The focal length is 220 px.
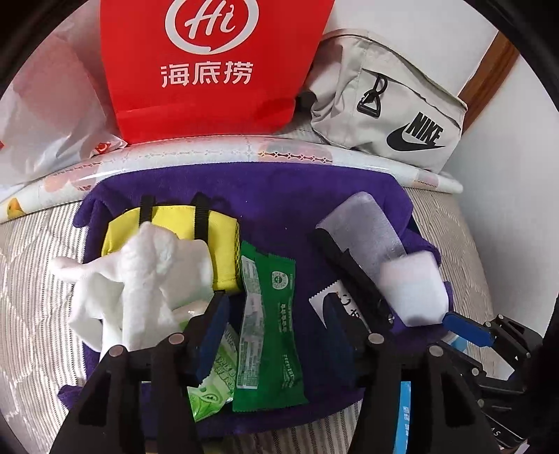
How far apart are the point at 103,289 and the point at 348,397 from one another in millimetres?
172

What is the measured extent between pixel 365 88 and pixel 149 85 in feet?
0.838

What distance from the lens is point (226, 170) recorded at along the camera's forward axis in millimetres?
181

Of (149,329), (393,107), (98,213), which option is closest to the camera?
(149,329)

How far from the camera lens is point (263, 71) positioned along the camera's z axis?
0.173m

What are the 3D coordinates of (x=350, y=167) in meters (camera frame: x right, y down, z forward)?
(0.084, -0.085, 0.223)

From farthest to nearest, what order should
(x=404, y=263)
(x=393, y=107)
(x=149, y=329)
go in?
(x=393, y=107) → (x=404, y=263) → (x=149, y=329)

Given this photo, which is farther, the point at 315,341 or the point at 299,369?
the point at 315,341

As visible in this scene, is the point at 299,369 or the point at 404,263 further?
the point at 404,263

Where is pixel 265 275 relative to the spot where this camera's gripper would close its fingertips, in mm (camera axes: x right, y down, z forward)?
(-8, -9, 36)

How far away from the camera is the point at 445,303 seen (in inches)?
6.06

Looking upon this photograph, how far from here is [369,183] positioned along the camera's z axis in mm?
233

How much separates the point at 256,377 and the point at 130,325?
0.264 ft

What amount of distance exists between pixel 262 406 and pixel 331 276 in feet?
0.413

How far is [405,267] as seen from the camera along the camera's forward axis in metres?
0.174

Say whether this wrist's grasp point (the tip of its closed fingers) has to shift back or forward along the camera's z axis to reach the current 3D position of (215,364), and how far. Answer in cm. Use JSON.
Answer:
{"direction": "back", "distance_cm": 2.6}

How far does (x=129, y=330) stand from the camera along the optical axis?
0.077 meters

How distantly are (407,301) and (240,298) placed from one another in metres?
0.155

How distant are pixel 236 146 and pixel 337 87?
16.2cm

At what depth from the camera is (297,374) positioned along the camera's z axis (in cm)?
13.1

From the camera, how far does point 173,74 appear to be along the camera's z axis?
14.8cm

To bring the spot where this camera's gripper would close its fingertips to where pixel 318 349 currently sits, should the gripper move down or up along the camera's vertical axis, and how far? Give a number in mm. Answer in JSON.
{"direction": "down", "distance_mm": 54}

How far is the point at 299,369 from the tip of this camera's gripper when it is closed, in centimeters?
5.9

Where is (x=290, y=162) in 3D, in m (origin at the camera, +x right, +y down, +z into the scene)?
(0.014, -0.078, 0.201)

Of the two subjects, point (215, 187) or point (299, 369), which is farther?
point (215, 187)

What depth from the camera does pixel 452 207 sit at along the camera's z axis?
1.122 ft

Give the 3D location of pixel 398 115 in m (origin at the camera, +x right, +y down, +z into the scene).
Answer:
(0.166, -0.173, 0.218)
